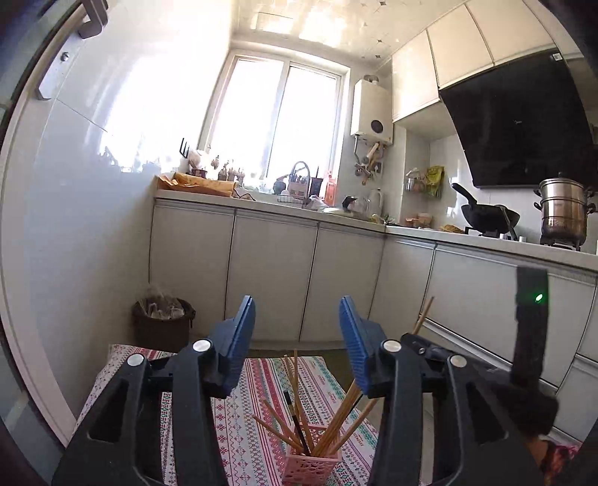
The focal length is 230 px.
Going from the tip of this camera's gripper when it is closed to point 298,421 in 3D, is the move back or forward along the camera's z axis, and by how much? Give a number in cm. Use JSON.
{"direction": "forward", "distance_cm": 13.0}

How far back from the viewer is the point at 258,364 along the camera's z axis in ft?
1.815

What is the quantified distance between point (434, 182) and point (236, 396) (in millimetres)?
1651

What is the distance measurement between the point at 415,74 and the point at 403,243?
118.6cm

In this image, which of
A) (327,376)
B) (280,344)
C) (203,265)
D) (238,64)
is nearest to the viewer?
(327,376)

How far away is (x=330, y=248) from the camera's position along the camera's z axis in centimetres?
113.3

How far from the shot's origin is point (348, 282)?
118.0 centimetres

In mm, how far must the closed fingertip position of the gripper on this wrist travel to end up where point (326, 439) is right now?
281

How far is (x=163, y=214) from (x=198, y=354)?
1027mm

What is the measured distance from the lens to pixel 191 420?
0.042m

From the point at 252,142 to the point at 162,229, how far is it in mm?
1021

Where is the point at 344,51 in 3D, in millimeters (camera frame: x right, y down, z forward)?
(400, -1704, 1471)

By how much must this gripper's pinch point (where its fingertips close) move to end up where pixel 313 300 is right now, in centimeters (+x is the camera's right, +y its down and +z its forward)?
(7.5, 24.7, 101.3)

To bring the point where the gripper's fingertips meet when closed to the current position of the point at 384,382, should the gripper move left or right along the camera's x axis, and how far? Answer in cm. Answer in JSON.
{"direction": "right", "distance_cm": 2.9}

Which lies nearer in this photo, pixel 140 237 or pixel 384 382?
pixel 384 382

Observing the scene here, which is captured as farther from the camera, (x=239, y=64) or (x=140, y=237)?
(x=239, y=64)

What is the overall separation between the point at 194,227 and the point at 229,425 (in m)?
0.825

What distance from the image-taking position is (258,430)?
0.331 m

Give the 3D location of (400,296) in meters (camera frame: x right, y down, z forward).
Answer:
(0.491, 0.249, 1.018)

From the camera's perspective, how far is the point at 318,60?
1.531 m

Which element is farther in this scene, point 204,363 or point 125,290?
point 125,290

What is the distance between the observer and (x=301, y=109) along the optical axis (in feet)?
5.432

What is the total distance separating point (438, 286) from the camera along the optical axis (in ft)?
2.618

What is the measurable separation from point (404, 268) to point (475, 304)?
439 millimetres

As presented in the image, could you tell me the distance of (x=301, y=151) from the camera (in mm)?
1697

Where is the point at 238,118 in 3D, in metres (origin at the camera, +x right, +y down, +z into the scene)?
(-0.463, -0.977, 1.549)

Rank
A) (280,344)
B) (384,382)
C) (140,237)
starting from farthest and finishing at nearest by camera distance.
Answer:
(280,344), (140,237), (384,382)
